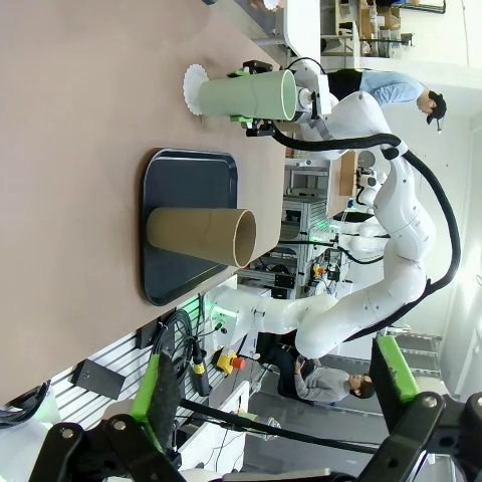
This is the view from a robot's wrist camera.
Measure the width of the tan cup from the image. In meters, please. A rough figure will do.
0.07
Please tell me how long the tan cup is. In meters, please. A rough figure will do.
0.17
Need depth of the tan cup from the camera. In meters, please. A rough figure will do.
0.50
